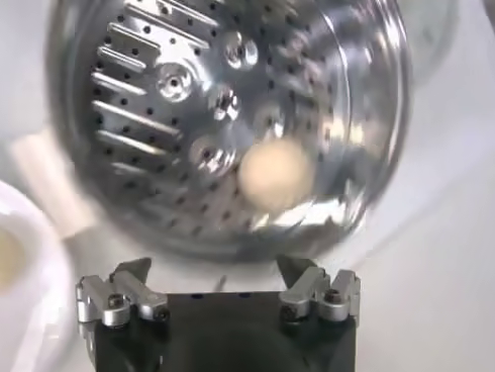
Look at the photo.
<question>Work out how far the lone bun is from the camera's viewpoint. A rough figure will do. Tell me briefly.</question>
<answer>Its depth is about 12 inches.</answer>
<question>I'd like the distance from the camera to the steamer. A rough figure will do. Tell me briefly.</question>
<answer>13 inches, roughly.</answer>
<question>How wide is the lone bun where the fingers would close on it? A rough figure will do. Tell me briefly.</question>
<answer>My estimate is 3 inches.</answer>
